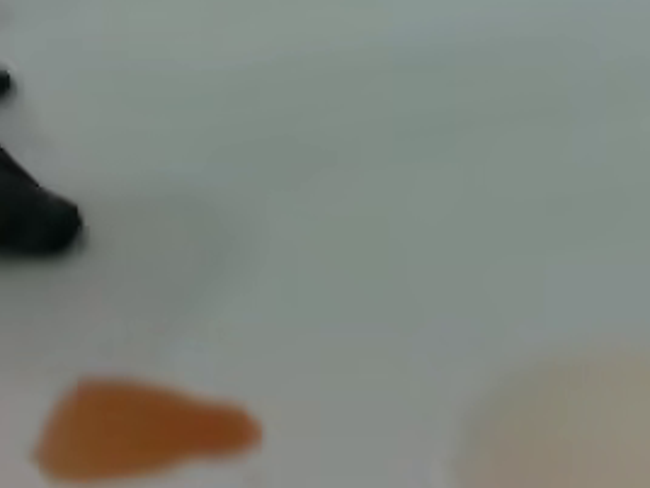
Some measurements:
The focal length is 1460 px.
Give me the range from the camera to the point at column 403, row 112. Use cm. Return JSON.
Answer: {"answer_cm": 55.0}
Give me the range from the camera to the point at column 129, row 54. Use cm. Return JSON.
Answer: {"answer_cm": 59.0}
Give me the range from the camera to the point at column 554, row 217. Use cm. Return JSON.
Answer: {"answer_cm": 48.2}
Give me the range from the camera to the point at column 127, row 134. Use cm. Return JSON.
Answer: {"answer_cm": 53.0}
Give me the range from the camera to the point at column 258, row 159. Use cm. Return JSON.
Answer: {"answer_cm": 51.5}
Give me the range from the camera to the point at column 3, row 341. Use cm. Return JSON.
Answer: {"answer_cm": 41.9}
